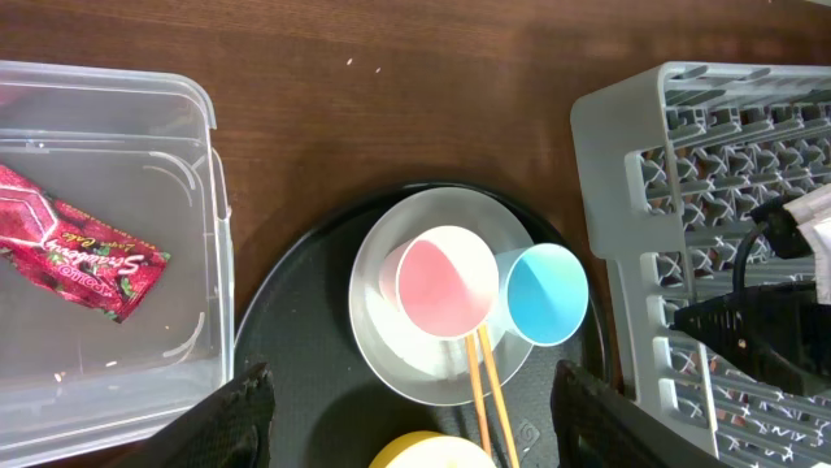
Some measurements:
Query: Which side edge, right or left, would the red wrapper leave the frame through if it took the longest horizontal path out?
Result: right
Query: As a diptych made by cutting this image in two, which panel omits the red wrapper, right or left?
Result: right
